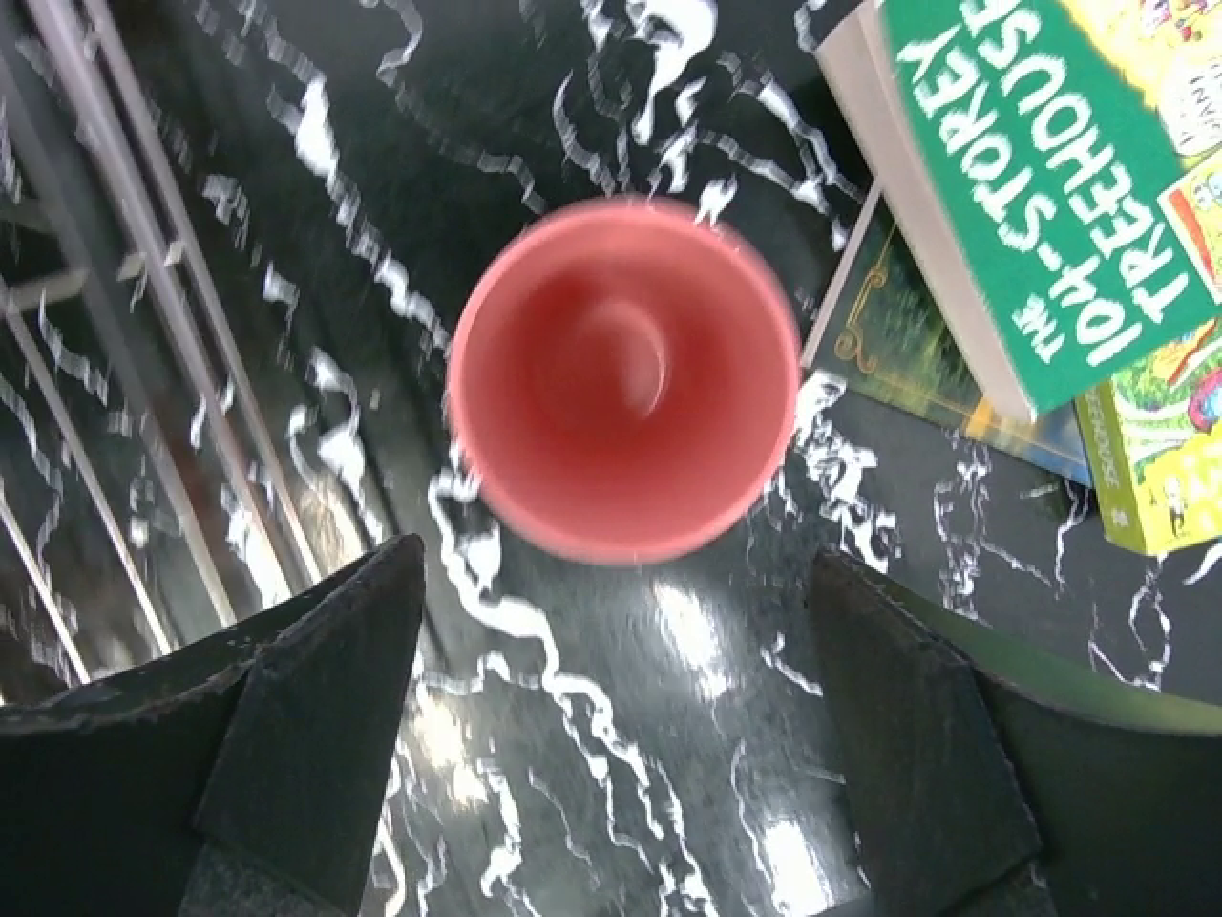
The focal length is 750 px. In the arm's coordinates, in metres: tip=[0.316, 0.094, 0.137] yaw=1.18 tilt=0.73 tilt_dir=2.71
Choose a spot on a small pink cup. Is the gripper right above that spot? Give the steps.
Small pink cup: at (621, 383)
Where the gripper would land: (607, 536)
Offset right in the picture: about 0.007 m
Offset up in the picture: about 0.032 m
Picture right, in the arm's axes = (cos(yaw), sin(yaw)) = (cos(1.18), sin(1.18)) = (0.381, 0.925)
Picture up, in the arm's axes = (-sin(yaw), cos(yaw)) = (-0.925, 0.381)
Move = offset right * picture right + offset up * picture up = 0.007 * (0.381, 0.925) + 0.032 * (-0.925, 0.381) = (-0.027, 0.019) m
New position = tip + move = (0.316, 0.094) + (-0.027, 0.019) = (0.289, 0.113) m
Length of the move = sqrt((-0.027)^2 + 0.019^2) = 0.033 m
Lined up (within 0.02 m)? 0.033 >= 0.02, so no
